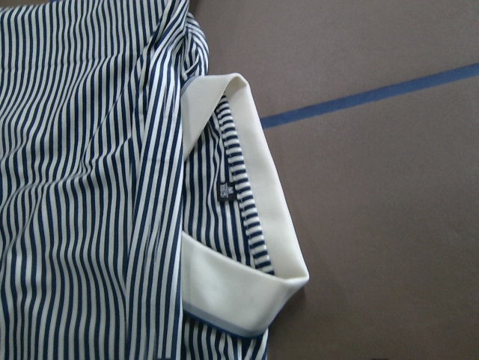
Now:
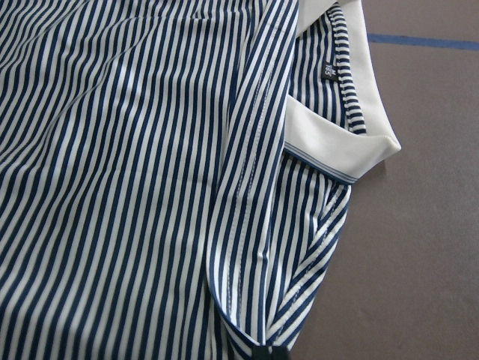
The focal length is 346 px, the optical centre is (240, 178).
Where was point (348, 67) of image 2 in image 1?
[246, 179]
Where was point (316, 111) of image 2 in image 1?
[217, 247]
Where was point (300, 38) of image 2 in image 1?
[194, 150]
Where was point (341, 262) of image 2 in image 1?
out of view
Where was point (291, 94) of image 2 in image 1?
[190, 231]
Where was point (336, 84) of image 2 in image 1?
[236, 203]
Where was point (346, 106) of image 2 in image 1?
[247, 232]
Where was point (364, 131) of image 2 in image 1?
[269, 263]
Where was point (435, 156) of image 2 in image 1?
[358, 260]
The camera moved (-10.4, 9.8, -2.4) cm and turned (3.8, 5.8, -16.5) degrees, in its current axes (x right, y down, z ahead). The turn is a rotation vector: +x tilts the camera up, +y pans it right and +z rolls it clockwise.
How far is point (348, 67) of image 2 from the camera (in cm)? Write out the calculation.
In image 1: (246, 179)
Lens distortion: small
Corrected for the turn = (246, 179) rotated by (-3.8, -5.8, 16.5) degrees = (208, 198)
Shift in x = 208 - 348 = -140 px
Pixels from centre = 208 - 240 = -32 px
Depth = (focal length * move right - pixels from centre * move ahead) / shift = (346 * (-10.4) - (-32) * (-2.4)) / (-140) = (-3598.4 - 76.8) / (-140) = -3675.2 / (-140) = 26.3 cm
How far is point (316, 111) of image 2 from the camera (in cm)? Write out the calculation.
In image 1: (217, 247)
Lens distortion: small
Corrected for the turn = (217, 247) rotated by (-3.8, -5.8, 16.5) degrees = (159, 257)
Shift in x = 159 - 316 = -157 px
Pixels from centre = 159 - 240 = -81 px
Depth = (focal length * move right - pixels from centre * move ahead) / shift = (346 * (-10.4) - (-81) * (-2.4)) / (-157) = (-3598.4 - 194.4) / (-157) = -3792.8 / (-157) = 24.2 cm
